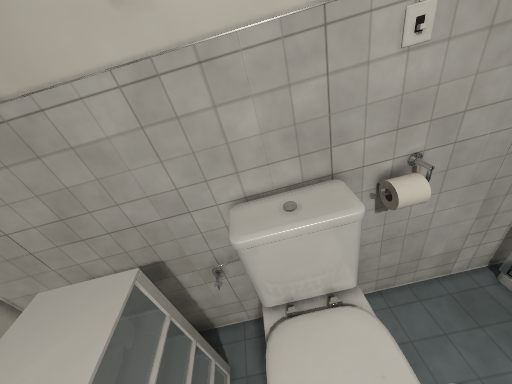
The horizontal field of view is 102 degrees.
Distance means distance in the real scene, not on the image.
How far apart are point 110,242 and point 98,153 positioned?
0.353 m

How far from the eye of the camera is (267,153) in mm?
621

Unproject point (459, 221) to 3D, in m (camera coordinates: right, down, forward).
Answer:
(0.858, 0.124, 0.872)

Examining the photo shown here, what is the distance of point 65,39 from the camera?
1.450ft

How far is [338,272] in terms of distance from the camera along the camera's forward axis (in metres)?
0.676

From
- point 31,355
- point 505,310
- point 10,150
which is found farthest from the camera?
point 505,310

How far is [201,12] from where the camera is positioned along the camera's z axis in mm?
439

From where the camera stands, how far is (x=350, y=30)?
475mm

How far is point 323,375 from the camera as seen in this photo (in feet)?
1.794

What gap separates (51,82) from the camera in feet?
1.578

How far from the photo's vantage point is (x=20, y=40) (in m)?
0.436

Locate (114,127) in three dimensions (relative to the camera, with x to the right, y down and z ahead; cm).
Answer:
(-36.9, -16.8, 54.0)

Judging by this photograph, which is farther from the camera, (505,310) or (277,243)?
(505,310)

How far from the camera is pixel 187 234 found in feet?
2.512

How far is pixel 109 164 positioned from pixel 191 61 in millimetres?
369

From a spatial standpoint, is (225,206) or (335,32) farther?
(225,206)

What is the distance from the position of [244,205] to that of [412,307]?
101.6 centimetres

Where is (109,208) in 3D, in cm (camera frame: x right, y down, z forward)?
(-47.7, 5.4, 67.2)

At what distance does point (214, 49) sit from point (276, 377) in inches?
33.65

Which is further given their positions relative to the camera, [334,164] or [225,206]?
[225,206]

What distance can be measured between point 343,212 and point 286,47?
16.76 inches

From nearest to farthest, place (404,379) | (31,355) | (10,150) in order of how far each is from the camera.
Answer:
1. (31,355)
2. (404,379)
3. (10,150)

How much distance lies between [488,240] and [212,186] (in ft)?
4.213
